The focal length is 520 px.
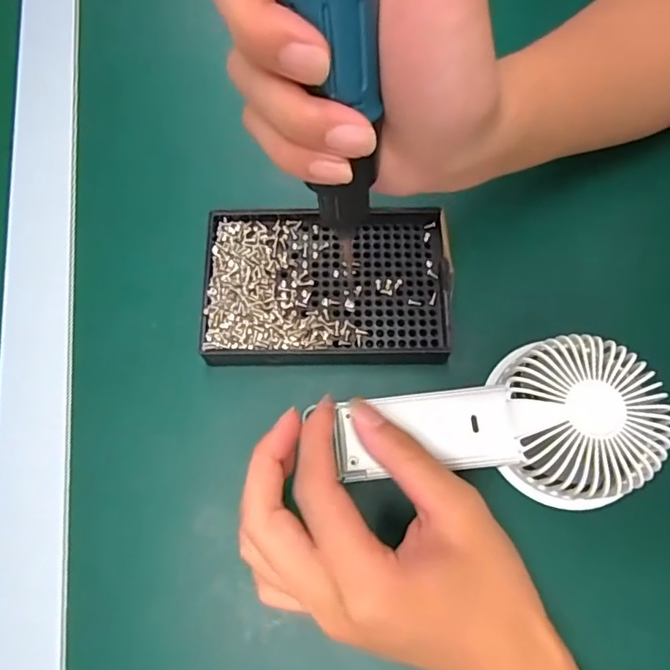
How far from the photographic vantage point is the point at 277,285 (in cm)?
29.9

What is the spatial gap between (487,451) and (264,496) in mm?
111

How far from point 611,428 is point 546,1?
0.372 meters

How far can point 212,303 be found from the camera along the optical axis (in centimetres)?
28.7

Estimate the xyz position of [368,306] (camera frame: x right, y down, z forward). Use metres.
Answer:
(0.019, -0.016, 0.296)

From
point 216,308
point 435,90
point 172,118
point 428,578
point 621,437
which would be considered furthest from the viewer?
point 172,118

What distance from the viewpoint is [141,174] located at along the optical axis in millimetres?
407

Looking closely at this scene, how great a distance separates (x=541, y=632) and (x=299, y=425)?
0.424 ft

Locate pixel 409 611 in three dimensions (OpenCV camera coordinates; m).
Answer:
(0.027, 0.101, 0.189)

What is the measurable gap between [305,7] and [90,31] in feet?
1.203

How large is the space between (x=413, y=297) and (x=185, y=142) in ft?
0.755

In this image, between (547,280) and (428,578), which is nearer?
(428,578)

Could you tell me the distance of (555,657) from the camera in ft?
0.683

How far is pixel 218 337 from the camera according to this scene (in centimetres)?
28.1

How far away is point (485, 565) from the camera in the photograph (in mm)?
207

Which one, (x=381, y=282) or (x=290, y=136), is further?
(x=381, y=282)

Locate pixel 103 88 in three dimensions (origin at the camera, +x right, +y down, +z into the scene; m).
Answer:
(-0.182, -0.194, 0.409)

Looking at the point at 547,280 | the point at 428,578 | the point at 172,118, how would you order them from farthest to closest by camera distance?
the point at 172,118
the point at 547,280
the point at 428,578

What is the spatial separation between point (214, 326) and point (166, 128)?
20.1cm

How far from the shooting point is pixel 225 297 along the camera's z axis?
290 mm

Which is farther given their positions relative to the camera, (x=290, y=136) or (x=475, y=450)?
(x=475, y=450)

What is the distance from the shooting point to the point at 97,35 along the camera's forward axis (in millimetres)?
423

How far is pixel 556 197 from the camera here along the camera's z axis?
324mm
